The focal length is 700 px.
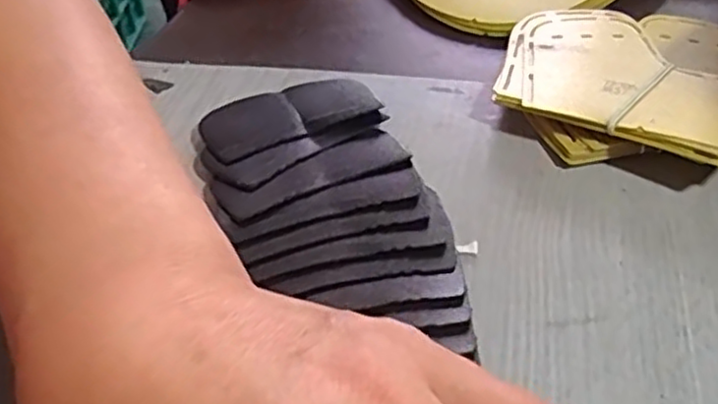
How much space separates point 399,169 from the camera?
0.295 meters

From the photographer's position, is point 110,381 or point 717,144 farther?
point 717,144

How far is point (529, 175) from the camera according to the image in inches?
11.72

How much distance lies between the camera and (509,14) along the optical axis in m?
0.384

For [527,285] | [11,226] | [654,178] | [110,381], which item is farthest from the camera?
[654,178]

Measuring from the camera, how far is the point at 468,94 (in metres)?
0.343

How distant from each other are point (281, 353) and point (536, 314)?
0.108 meters

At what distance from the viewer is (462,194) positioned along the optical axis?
0.962ft

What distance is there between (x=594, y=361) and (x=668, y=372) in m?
0.025

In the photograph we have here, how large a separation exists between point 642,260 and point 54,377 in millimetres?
192

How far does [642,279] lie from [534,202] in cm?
5.6

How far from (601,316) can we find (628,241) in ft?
0.132

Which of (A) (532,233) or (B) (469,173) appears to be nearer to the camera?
(A) (532,233)

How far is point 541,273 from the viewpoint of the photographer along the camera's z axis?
257 millimetres

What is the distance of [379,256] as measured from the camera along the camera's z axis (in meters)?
0.264

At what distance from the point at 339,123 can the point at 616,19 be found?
0.524ft

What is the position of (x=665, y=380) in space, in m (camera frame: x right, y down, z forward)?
(0.101, 0.060, 0.220)

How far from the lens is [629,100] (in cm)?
29.6

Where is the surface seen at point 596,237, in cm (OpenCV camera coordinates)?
(9.4, 1.4, 26.8)

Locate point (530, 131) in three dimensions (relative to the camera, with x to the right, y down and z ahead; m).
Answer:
(0.079, -0.033, 0.316)

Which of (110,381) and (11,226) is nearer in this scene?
(110,381)

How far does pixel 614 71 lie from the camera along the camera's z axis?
322 mm

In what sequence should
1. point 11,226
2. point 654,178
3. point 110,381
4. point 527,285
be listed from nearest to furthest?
1. point 110,381
2. point 11,226
3. point 527,285
4. point 654,178
